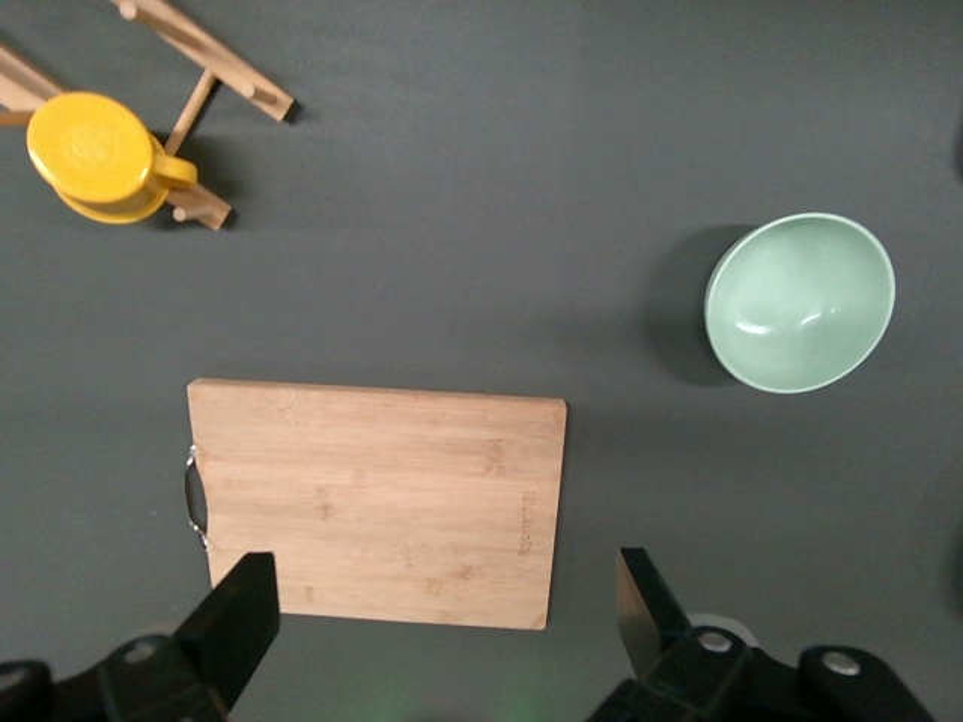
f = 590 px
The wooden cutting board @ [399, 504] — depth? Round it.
53 centimeters
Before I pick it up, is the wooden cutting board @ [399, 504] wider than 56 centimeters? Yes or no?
no
